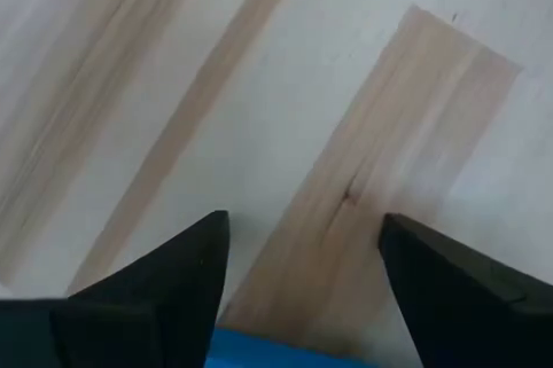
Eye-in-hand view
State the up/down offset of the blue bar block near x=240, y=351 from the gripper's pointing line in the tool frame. In the eye-in-hand camera, the up/down gap between the gripper's aim and the blue bar block near x=240, y=351 is 3.0cm down.
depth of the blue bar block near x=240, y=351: The distance from the camera to the blue bar block near x=240, y=351 comes out to 10.4cm.
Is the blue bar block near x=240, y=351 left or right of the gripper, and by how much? Measured left/right from the fingertips, the blue bar block near x=240, y=351 sits 2.0cm to the left.
